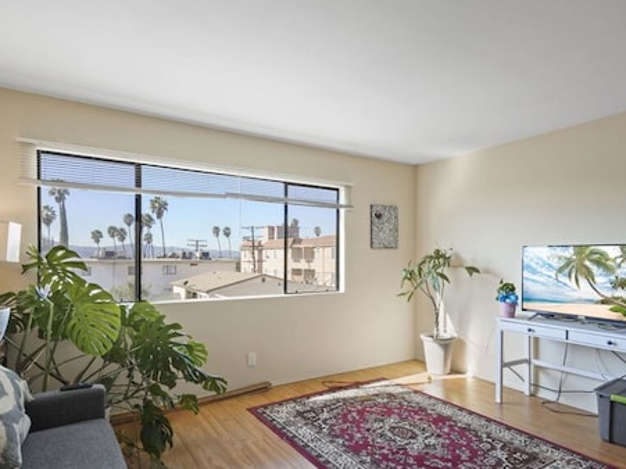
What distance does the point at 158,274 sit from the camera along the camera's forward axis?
339 centimetres

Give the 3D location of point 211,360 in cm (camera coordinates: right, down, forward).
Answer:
(-86, 108, 349)

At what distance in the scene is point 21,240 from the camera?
112 inches

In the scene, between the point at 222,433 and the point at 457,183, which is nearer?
the point at 222,433

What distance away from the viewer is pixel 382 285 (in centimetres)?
456

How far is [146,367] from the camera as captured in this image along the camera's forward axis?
229 centimetres

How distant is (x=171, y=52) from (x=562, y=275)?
3.12 m

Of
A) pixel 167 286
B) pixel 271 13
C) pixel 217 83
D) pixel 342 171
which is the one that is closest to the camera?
pixel 271 13

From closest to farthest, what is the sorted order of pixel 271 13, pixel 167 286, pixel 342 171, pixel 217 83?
pixel 271 13 < pixel 217 83 < pixel 167 286 < pixel 342 171

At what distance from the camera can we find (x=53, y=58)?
243cm

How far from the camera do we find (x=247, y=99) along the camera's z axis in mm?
2940

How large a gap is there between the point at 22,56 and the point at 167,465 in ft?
8.06

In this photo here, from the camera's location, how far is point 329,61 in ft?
7.79

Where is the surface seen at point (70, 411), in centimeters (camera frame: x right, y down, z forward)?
(-114, 84, 194)

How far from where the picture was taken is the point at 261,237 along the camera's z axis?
3912mm

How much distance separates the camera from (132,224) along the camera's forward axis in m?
3.30

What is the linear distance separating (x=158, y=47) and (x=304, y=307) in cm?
255

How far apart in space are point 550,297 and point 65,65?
12.1 ft

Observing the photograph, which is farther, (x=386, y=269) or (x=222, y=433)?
(x=386, y=269)

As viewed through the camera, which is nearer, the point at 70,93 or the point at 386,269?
the point at 70,93

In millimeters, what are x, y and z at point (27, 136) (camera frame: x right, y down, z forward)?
(-1913, -649, 2881)

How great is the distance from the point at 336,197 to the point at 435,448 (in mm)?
2633

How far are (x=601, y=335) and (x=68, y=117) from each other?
400 centimetres
